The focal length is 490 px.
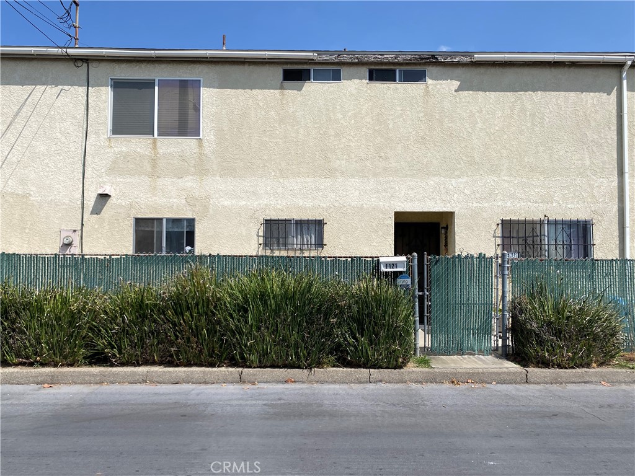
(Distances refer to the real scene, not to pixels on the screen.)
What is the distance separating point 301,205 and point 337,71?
3.02 meters

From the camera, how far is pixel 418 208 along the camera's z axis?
1041 centimetres

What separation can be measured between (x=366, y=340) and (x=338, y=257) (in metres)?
1.60

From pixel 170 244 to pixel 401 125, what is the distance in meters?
5.55

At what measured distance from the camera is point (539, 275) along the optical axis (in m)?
7.97

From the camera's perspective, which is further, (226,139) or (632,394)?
(226,139)

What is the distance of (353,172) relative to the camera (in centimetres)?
1045

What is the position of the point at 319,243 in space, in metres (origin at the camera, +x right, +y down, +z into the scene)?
(0.03, 0.12, 10.36)

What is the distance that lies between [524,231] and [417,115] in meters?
3.38

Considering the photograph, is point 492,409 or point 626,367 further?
point 626,367

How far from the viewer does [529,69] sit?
1060 centimetres

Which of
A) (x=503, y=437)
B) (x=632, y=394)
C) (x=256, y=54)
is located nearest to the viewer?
(x=503, y=437)

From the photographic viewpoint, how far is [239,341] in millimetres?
7254

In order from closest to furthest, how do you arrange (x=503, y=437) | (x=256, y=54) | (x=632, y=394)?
1. (x=503, y=437)
2. (x=632, y=394)
3. (x=256, y=54)

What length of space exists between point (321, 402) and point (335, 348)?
4.41 ft

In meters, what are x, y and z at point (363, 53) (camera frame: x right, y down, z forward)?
(0.98, -3.91, 10.41)

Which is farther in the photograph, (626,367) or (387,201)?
(387,201)

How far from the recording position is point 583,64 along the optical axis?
10531 millimetres

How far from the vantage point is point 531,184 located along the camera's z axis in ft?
34.3

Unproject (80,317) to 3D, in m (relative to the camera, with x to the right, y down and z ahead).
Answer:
(-3.57, 1.20, 7.39)

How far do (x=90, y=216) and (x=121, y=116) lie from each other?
2261mm

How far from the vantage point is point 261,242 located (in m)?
10.4

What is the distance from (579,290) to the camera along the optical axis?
7.98 meters
